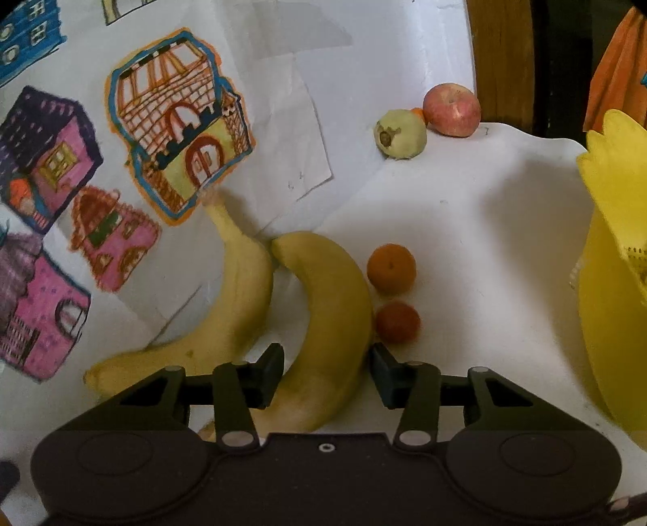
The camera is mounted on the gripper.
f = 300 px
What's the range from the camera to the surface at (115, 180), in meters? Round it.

approximately 0.12 meters

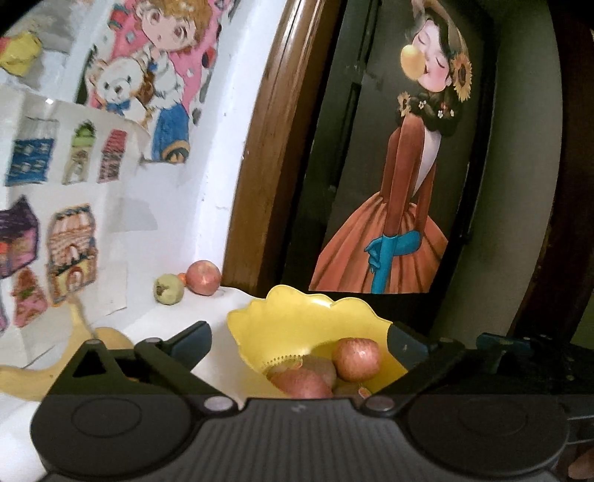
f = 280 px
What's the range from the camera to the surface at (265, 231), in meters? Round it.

approximately 0.52 meters

